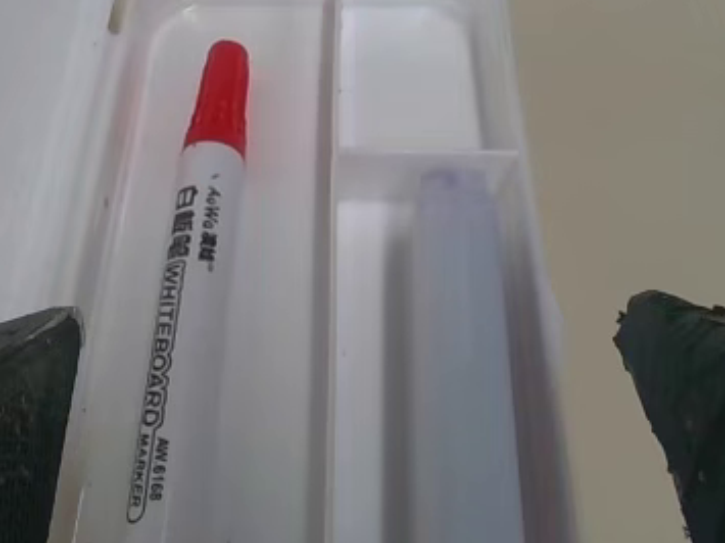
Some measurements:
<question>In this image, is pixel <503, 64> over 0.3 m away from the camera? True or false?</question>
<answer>False</answer>
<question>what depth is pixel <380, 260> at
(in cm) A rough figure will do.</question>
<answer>About 17 cm.</answer>
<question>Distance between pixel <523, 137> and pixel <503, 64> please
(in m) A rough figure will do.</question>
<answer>Somewhere around 0.02 m.</answer>
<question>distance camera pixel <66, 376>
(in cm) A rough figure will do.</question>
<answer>I'd estimate 9 cm.</answer>
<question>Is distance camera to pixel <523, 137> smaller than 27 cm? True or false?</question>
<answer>True</answer>
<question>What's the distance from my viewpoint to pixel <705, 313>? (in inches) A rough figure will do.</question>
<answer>4 in from the camera.</answer>
